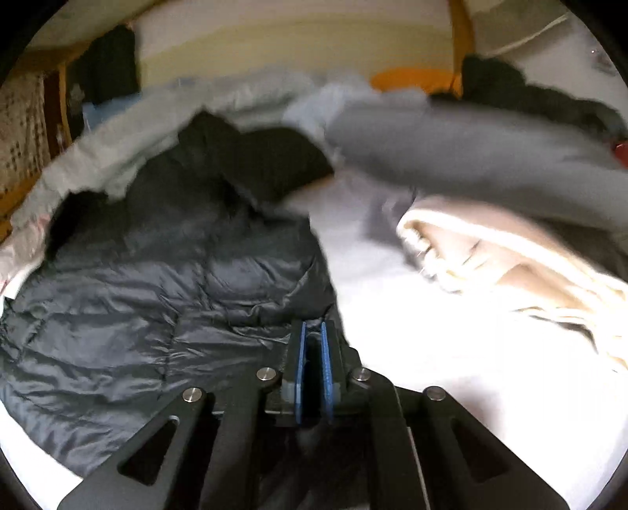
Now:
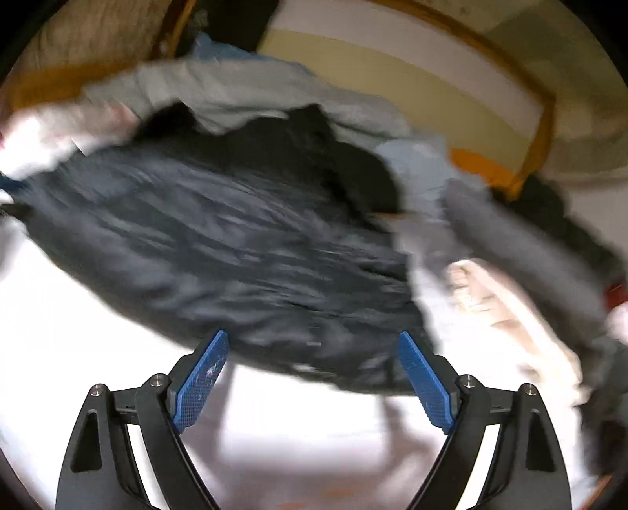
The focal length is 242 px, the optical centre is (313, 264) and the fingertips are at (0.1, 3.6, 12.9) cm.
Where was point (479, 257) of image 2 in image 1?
[433, 194]
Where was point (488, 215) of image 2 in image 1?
[412, 125]
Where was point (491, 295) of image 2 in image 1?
[475, 243]
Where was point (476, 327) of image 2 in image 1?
[467, 296]
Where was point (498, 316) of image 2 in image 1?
[501, 265]
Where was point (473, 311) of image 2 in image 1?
[463, 275]
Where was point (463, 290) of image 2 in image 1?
[430, 256]
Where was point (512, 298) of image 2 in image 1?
[505, 235]
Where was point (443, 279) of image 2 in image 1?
[401, 248]
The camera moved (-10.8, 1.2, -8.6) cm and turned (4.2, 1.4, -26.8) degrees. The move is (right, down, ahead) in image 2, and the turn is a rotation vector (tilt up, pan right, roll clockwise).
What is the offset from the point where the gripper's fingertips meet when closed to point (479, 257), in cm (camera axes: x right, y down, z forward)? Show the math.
Match in image 1: (433, 194)
Lens distortion: too large to triangulate
Depth by eye: about 23.0 cm
Right of the camera: about 19.2 cm
Down from the camera: about -0.8 cm
From the fingertips = (right, down, depth) - fingertips = (19.2, -0.8, 23.0) - (0.1, 3.6, 12.9) = (19.1, -4.4, 10.1) cm
Between the fingers? no
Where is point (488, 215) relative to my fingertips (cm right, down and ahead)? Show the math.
Match in image 1: (412, 125)
Lens distortion: too large to triangulate
Depth by eye: about 21.0 cm
Right of the camera: about 19.2 cm
Down from the camera: about -5.3 cm
From the fingertips = (right, down, depth) - fingertips = (19.2, -5.3, 21.0) - (0.1, 3.6, 12.9) = (19.1, -8.9, 8.1) cm
Between the fingers? no
